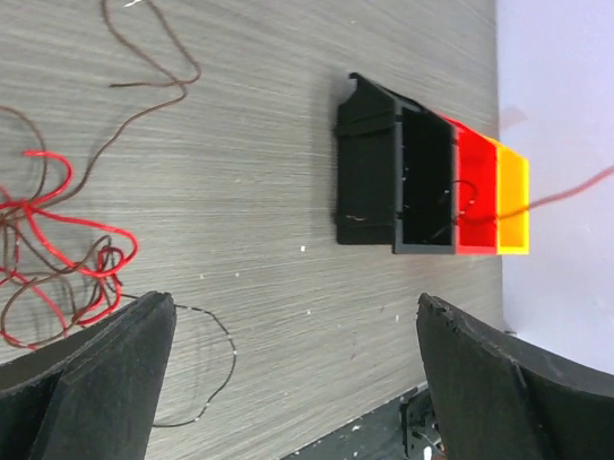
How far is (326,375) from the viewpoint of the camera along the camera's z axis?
442mm

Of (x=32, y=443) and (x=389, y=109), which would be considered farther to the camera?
(x=389, y=109)

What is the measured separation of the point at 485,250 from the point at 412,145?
162mm

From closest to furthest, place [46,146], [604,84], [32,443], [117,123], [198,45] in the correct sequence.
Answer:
[32,443] < [46,146] < [117,123] < [198,45] < [604,84]

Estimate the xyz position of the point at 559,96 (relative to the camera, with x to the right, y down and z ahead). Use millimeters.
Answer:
(436, -230, 770)

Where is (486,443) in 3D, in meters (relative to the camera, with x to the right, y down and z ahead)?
(0.038, 0.045, 0.092)

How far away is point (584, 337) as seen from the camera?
753 mm

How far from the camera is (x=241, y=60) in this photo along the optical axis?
0.375 meters

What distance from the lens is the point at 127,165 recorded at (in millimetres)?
301

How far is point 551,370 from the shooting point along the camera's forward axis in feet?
0.257

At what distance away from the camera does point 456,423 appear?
109 millimetres

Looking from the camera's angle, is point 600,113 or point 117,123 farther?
point 600,113

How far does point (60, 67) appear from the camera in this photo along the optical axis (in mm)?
272

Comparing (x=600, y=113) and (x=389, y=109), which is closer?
(x=389, y=109)

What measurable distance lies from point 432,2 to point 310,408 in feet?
1.817

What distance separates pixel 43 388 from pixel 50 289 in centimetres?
22.3

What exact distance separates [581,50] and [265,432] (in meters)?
0.780

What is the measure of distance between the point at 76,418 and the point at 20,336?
211 mm

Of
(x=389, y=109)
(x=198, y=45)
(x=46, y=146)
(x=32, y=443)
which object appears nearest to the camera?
(x=32, y=443)

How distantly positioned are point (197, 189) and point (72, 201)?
0.091 meters

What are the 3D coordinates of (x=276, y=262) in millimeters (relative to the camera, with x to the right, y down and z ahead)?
(-27, 30, 398)

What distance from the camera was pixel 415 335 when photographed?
57.2 cm

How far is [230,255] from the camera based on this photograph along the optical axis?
1.185 feet
